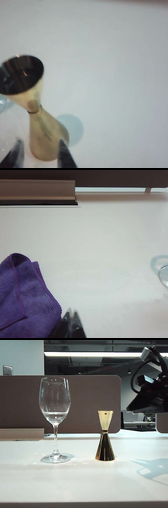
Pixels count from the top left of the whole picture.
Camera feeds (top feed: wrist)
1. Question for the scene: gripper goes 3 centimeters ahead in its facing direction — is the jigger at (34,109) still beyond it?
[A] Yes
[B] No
[A] Yes
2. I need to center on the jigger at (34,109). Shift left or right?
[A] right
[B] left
[B] left
